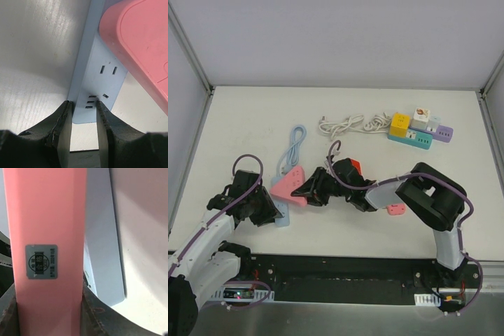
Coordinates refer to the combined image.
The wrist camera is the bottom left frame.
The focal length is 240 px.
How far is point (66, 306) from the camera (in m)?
0.111
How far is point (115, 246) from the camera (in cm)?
19.6
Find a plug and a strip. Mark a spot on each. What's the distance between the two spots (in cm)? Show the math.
Plug: at (43, 204), depth ≈ 9.2 cm
Strip: at (103, 238), depth ≈ 19.4 cm
Difference in the image plane ≈ 4.6 cm
Depth difference = 19.4 - 9.2 = 10.2 cm
Distance = sqrt(difference in the image plane^2 + depth difference^2) = sqrt(4.6^2 + 10.2^2) = 11.2 cm
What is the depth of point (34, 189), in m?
0.090
